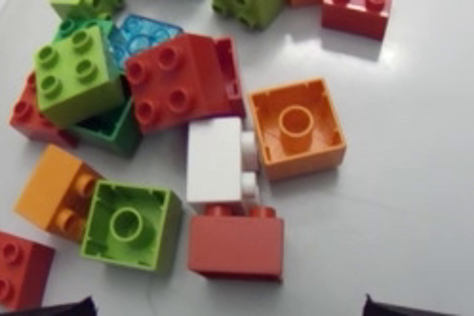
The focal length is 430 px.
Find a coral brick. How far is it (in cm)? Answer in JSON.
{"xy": [237, 246], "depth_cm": 14.2}
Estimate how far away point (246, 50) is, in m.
0.198
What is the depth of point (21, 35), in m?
0.227
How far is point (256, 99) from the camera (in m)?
0.168
